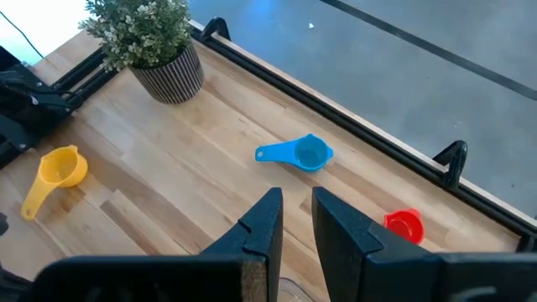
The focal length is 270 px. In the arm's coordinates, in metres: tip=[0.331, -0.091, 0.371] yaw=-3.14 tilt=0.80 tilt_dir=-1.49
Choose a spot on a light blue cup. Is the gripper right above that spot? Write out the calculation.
Light blue cup: pixel (302, 155)
Spot straight below the gripper: (297, 259)
Offset right in the image ≈ 0.015 m
Offset up in the image ≈ 0.179 m
Image right, in the arm's axes = (cos(yaw), sin(yaw)) = (cos(-3.14), sin(-3.14)) = (-1.000, -0.002)
Image up, in the arm's axes = (-sin(yaw), cos(yaw)) = (0.002, -1.000)
Move = offset right × image right + offset up × image up = 0.015 × (-1.000, -0.002) + 0.179 × (0.002, -1.000) = (-0.015, -0.179) m
New position = tip + move = (0.331, -0.091) + (-0.015, -0.179) = (0.316, -0.270) m
Length of the move = √((-0.015)² + (-0.179)²) = 0.180 m
Lined up (within 0.02 m)? 0.180 ≥ 0.02, so no
